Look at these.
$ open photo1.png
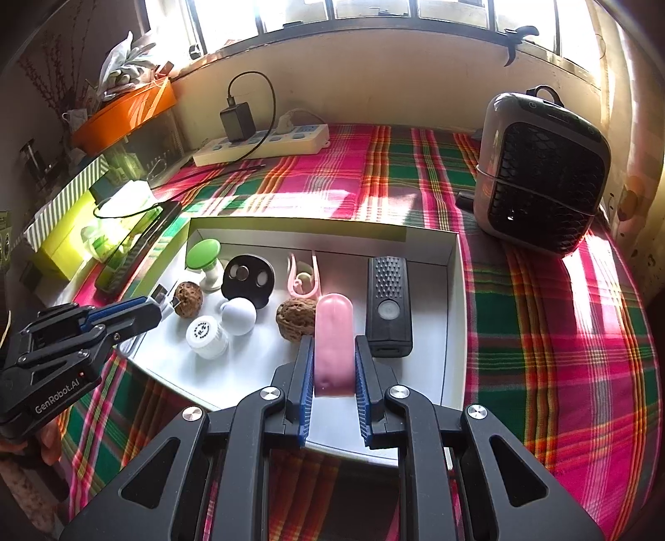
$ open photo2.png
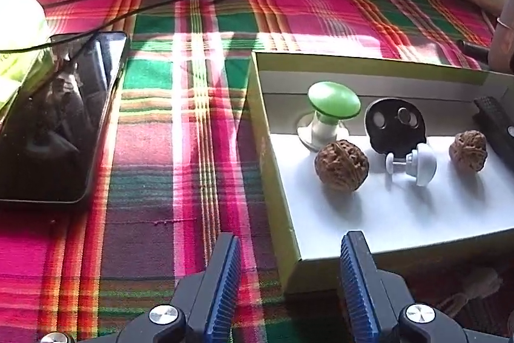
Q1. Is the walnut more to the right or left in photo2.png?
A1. right

